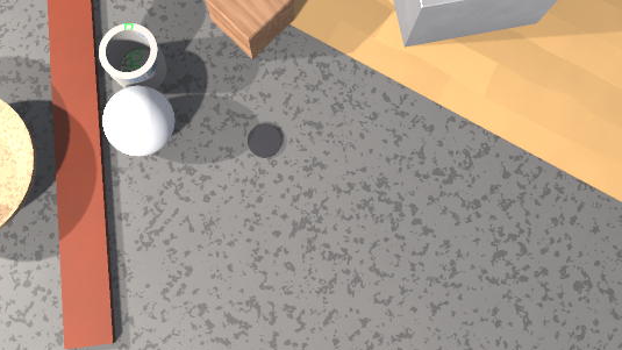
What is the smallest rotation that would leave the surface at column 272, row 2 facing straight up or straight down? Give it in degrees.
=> 0
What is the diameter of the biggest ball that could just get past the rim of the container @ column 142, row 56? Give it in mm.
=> 24
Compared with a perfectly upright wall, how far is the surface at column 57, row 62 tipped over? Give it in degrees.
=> 90
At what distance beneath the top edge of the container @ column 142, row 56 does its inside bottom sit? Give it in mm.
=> 30
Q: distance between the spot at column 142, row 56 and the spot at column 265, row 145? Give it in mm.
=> 89
